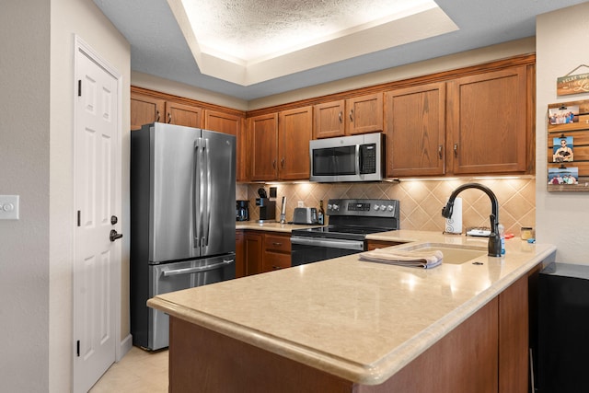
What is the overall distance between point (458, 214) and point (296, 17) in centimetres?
213

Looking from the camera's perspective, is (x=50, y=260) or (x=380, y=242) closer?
(x=50, y=260)

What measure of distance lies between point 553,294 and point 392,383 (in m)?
1.56

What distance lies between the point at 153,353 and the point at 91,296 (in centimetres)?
83

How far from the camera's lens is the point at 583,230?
7.83ft

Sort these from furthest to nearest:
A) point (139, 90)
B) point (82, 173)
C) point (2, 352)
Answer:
point (139, 90), point (82, 173), point (2, 352)

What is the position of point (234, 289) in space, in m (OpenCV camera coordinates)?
(-0.19, 0.30, 1.23)

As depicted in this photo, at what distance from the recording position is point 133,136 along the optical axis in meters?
3.10

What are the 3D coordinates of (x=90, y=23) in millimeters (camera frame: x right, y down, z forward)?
(-1226, -1041, 2305)

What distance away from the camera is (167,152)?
9.89 ft

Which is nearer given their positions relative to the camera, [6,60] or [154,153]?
[6,60]

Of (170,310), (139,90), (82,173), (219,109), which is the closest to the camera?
(170,310)

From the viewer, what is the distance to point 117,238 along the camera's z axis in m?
2.71

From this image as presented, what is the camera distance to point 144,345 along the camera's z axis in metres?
2.95

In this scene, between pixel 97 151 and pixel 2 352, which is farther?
pixel 97 151

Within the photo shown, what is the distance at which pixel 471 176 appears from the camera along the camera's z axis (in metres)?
3.08

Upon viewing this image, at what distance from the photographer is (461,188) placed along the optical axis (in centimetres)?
183

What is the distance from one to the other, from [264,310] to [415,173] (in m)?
2.66

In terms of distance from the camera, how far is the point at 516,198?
3084mm

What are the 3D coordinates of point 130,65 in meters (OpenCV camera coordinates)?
(-1.36, -1.08, 3.18)

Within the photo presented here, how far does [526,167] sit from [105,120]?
9.85ft

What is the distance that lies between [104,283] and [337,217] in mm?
2324

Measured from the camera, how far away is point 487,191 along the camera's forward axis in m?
1.78
